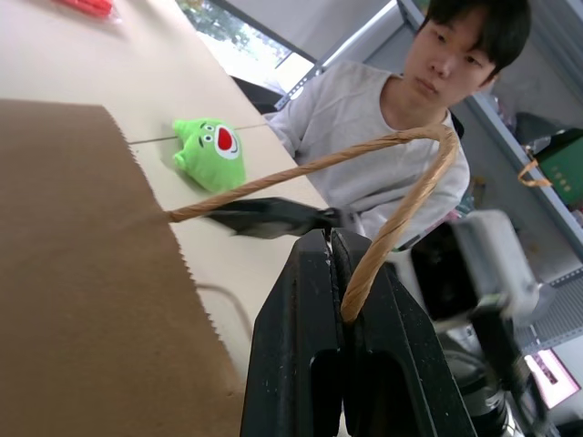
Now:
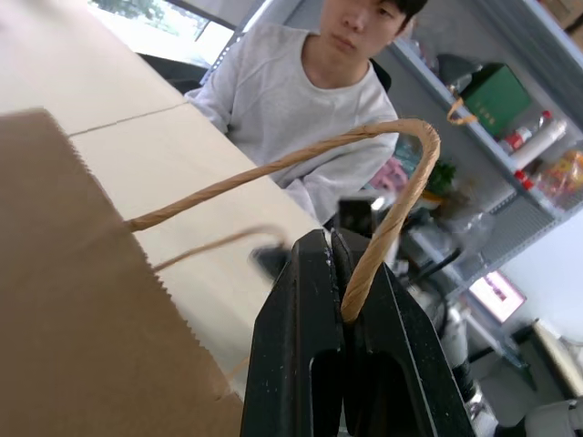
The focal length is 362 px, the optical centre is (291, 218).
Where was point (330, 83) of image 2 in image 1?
[405, 125]
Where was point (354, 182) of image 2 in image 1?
[413, 227]
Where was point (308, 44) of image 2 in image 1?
[389, 85]
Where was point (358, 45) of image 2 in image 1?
[441, 91]
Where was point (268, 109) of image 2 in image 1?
[338, 142]
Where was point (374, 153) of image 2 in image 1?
[439, 201]
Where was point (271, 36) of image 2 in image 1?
[353, 74]
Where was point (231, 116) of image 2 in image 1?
[301, 143]
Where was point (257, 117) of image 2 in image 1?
[326, 148]
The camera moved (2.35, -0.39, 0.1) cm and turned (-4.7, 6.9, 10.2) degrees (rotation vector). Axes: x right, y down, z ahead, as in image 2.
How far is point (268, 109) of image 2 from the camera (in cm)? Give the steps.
Same point in image 1: (338, 142)
Lens distortion: small
With the camera's turn undone = (338, 142) rotated by (4.7, -6.9, -10.2) degrees = (278, 108)
Disparity in x = 278 - 268 = 10 px
Pixels from centre = 278 - 291 = -13 px
Depth = (focal length * move right - pixels from centre * move ahead) / disparity = (362 * 2.35 - (-13) * 0.1) / 10 = (850.7 - (-1.3)) / 10 = 852 / 10 = 85.2 cm
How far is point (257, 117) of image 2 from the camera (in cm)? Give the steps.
Same point in image 1: (326, 148)
Lens distortion: small
With the camera's turn undone = (326, 148) rotated by (4.7, -6.9, -10.2) degrees = (267, 116)
Disparity in x = 267 - 257 = 10 px
Pixels from centre = 267 - 291 = -24 px
Depth = (focal length * move right - pixels from centre * move ahead) / disparity = (362 * 2.35 - (-24) * 0.1) / 10 = (850.7 - (-2.4)) / 10 = 853.1 / 10 = 85.3 cm
